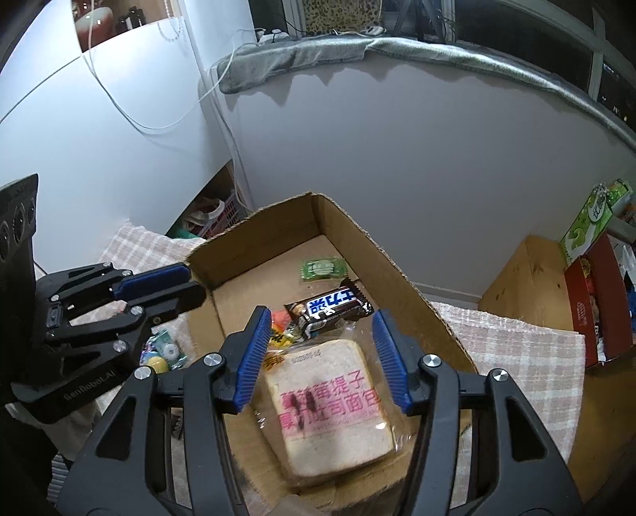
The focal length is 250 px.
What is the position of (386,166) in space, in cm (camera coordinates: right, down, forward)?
(17.0, -21.2, 57.5)

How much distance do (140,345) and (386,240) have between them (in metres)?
0.77

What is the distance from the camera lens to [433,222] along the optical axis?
65.1 centimetres

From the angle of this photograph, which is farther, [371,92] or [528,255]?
[528,255]

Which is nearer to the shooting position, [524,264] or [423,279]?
[524,264]

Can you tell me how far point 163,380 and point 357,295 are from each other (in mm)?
182

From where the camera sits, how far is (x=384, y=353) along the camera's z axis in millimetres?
95

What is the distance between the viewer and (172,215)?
1.869ft

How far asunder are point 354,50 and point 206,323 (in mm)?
531

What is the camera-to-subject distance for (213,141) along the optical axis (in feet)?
2.09

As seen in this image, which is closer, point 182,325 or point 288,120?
point 182,325

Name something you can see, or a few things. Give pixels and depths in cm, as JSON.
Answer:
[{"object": "small packet", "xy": [322, 269], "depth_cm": 25.8}, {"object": "chocolate bar", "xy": [329, 309], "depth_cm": 20.5}, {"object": "bagged bread", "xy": [334, 401], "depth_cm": 14.9}, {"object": "cardboard box", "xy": [402, 278], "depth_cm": 18.3}]

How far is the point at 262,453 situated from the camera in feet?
0.46

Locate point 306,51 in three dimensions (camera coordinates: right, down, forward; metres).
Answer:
(-0.028, -0.430, 0.399)

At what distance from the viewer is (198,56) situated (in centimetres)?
44.6

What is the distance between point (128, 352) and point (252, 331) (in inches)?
2.48

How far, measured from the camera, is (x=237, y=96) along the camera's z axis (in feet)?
1.78

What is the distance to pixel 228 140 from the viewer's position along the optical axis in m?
0.67
